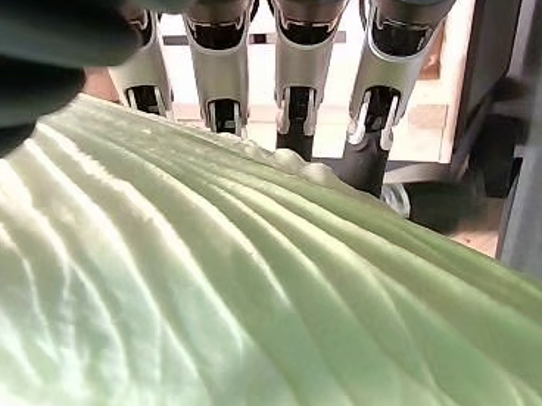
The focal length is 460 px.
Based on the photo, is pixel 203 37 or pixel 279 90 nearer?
pixel 203 37

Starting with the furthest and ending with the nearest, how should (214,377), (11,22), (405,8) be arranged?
(405,8), (214,377), (11,22)

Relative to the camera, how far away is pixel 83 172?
0.089 meters

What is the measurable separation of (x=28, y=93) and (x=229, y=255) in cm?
4.1

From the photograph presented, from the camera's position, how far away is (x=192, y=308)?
0.078 metres

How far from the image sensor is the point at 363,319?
0.258ft

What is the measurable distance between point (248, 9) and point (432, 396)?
0.104 metres

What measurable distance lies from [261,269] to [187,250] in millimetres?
13

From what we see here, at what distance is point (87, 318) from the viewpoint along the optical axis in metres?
0.076

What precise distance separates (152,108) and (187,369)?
9.4cm

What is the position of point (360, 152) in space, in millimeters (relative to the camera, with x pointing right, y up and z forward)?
(31, 17, 166)

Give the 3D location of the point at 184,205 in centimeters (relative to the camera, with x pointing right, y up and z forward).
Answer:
(-1.6, -0.1, 8.7)

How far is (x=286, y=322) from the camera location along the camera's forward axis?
3.06 inches

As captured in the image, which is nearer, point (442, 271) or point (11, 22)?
point (11, 22)

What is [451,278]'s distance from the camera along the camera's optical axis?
0.085m

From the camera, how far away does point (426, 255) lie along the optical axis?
88 millimetres

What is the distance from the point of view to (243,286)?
80 mm

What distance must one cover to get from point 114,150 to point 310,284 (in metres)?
0.047

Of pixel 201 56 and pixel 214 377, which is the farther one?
pixel 201 56

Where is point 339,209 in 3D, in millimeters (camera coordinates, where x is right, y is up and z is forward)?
(14, -1, 94)

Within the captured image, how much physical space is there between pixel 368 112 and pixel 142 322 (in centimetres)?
10.8

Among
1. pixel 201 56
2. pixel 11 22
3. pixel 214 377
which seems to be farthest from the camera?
pixel 201 56

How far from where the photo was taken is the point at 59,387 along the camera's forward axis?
74 mm
